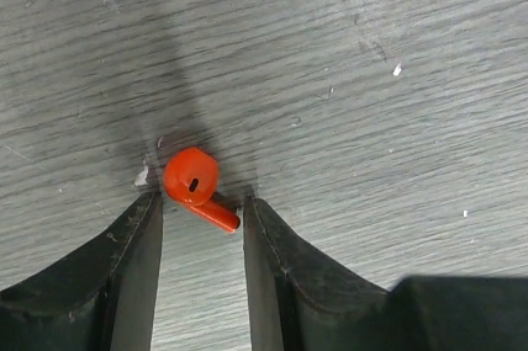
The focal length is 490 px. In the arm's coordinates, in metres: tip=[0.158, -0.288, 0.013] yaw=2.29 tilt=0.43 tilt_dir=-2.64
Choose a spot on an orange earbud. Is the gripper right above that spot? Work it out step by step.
Orange earbud: at (191, 170)
Where the gripper would land: (200, 203)
Gap right in the picture ≈ -0.003 m
Gap up in the picture ≈ 0.015 m
Picture right, in the arm's axes = (cos(yaw), sin(yaw)) = (cos(2.29), sin(2.29)) = (-0.659, 0.752)
Picture up, in the arm's axes = (-sin(yaw), cos(yaw)) = (-0.752, -0.659)
Move = gap right · picture right + gap up · picture up = -0.003 · (-0.659, 0.752) + 0.015 · (-0.752, -0.659) = (-0.009, -0.012) m
New position = tip + move = (0.158, -0.288) + (-0.009, -0.012) = (0.149, -0.300) m
Distance to move = √((-0.009)² + (-0.012)²) = 0.015 m
Lined up (within 0.02 m)? 0.015 < 0.02, so yes
